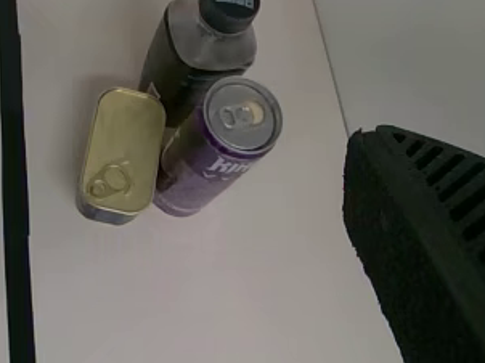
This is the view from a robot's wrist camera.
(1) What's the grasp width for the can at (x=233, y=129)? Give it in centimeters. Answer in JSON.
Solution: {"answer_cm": 5.3}
